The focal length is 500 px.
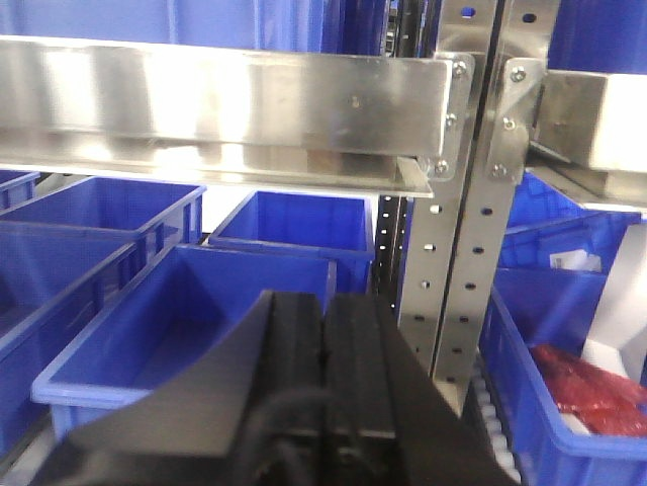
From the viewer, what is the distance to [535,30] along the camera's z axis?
1.479ft

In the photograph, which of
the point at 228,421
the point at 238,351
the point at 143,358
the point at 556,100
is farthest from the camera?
the point at 143,358

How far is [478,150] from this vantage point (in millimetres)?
507

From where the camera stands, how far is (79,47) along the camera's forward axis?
14.20 inches

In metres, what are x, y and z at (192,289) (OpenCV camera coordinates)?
(-0.249, 0.143, 1.042)

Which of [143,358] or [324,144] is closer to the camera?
[324,144]

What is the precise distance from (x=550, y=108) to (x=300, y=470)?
1.489ft

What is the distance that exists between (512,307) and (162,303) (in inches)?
27.14

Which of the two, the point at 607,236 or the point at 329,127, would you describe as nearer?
the point at 329,127

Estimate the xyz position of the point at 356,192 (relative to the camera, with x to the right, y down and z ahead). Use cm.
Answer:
(3.8, -2.3, 42.5)

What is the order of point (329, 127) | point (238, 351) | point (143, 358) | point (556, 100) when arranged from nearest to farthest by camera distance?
point (238, 351)
point (329, 127)
point (556, 100)
point (143, 358)

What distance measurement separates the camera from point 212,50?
35.4 cm

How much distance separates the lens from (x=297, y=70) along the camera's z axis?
1.161 ft

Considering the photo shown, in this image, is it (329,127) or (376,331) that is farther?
(329,127)

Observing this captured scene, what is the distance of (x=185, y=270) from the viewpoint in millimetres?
1027

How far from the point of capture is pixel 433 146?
0.372 m

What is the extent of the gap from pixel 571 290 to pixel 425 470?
1047mm

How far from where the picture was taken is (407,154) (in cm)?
37.4

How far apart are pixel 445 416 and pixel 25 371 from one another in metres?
0.798

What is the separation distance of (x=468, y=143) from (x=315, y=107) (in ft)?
0.666

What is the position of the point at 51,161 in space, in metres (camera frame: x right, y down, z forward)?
(-0.214, -0.048, 0.412)

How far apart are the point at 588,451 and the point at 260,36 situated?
56.3 centimetres

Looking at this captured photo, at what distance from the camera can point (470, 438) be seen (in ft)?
0.231
